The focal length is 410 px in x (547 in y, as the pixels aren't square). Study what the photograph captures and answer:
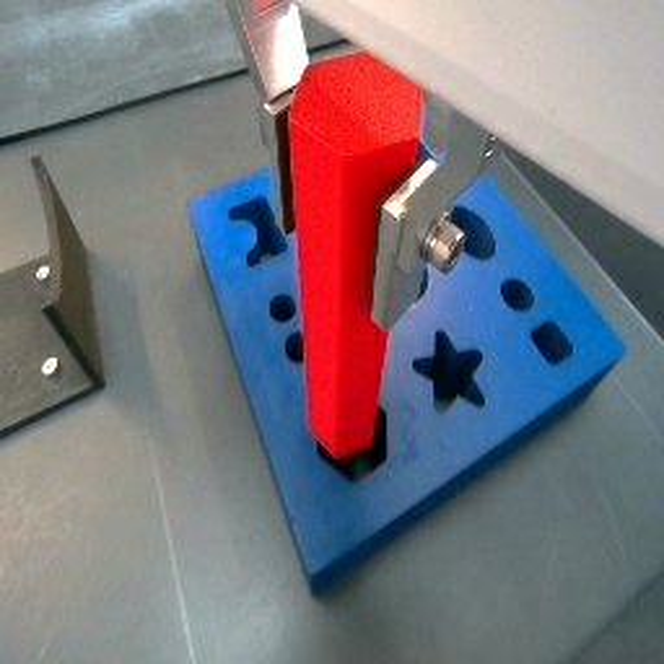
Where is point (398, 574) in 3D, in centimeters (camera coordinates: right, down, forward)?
(4.5, 11.1, 24.5)

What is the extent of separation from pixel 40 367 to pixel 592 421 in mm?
408

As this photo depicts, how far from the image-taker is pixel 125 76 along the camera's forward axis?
447 mm

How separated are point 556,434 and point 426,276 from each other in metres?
0.125

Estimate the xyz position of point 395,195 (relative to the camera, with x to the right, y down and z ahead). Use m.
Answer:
(0.021, -0.030, 0.118)

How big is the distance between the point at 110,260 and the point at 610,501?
0.411 meters

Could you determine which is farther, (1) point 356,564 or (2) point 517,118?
(1) point 356,564

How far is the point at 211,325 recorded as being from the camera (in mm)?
324

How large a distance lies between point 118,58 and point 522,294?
17.77 inches

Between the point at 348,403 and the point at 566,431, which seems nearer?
the point at 348,403

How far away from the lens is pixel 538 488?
26.9cm

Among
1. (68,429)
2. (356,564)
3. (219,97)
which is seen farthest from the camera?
(219,97)

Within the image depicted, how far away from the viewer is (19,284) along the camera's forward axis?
33.3 cm

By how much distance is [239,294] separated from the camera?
27.5 cm

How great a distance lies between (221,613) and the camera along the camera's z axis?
235 mm

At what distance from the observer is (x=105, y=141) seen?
42.8 centimetres

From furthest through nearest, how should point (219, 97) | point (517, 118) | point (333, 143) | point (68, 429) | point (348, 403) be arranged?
point (219, 97)
point (68, 429)
point (348, 403)
point (333, 143)
point (517, 118)

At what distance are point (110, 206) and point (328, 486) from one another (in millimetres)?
305

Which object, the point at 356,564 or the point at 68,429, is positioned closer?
the point at 356,564

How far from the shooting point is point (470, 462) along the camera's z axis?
0.226m

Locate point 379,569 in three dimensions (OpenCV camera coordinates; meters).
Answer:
(0.034, 0.109, 0.247)

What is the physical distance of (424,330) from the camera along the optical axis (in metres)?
0.264
